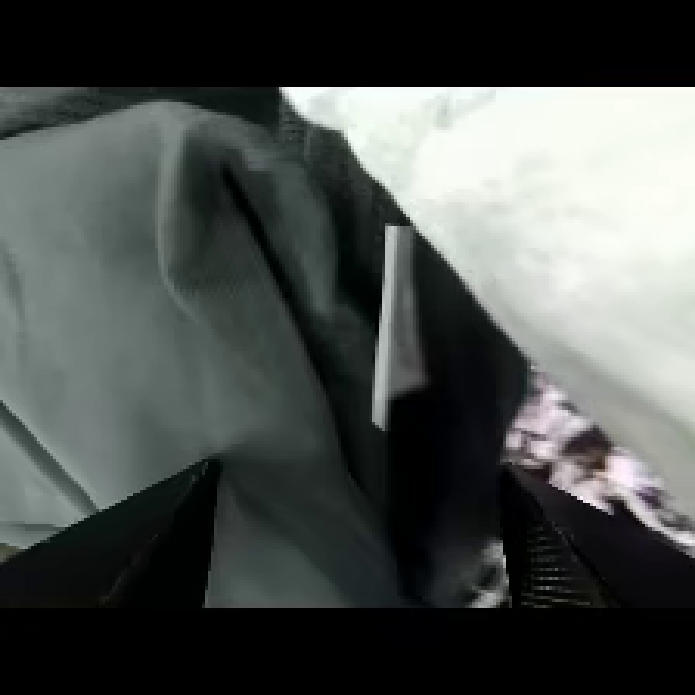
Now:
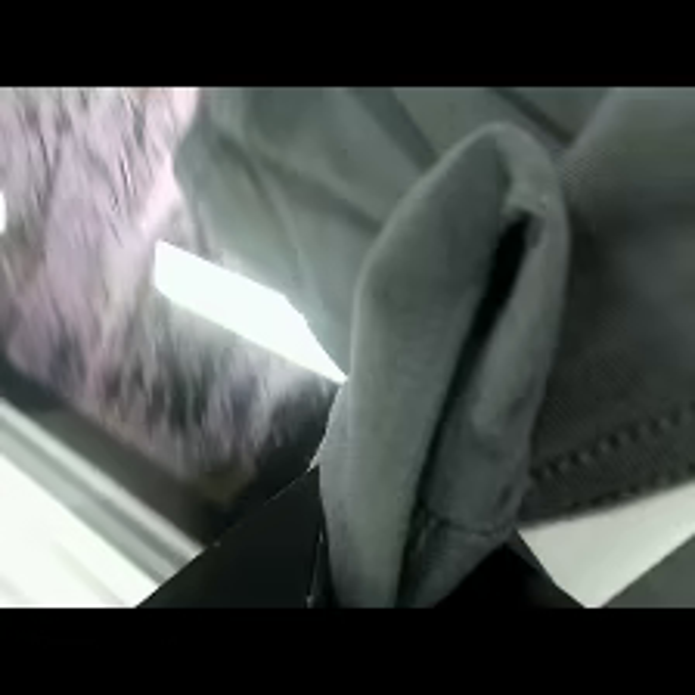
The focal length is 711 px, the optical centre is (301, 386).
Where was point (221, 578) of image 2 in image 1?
on the gripper
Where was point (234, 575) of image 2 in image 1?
on the gripper
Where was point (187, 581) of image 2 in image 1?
on the gripper
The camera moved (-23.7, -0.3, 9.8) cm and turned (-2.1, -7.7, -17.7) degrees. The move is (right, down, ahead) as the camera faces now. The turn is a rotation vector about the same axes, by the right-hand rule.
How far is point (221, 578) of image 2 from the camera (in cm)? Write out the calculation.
Same point in image 1: it moves with the camera, so can't triangulate
Depth by eye ≈ 11.0 cm
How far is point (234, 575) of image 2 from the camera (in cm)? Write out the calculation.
Same point in image 1: it moves with the camera, so can't triangulate
Depth by eye ≈ 11.1 cm
